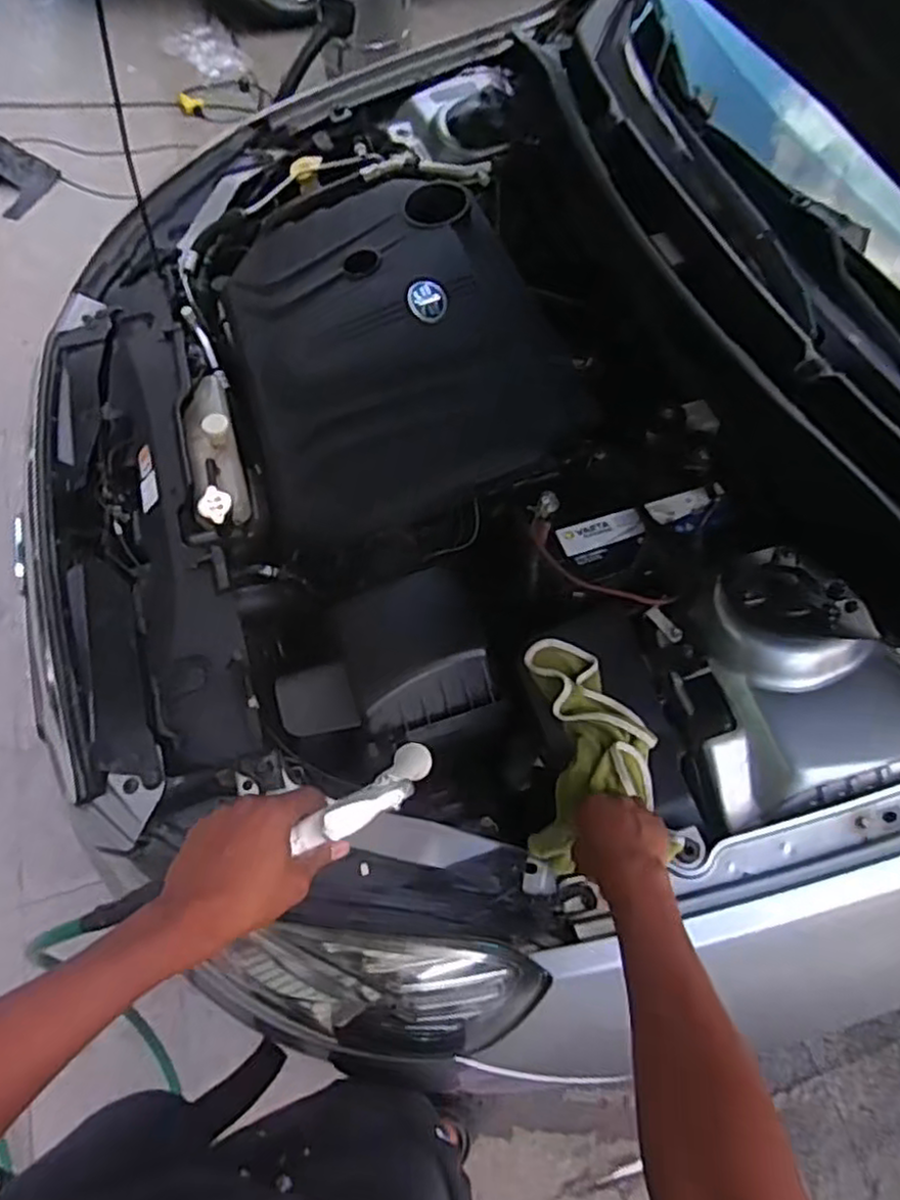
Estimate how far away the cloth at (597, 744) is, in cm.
73.6
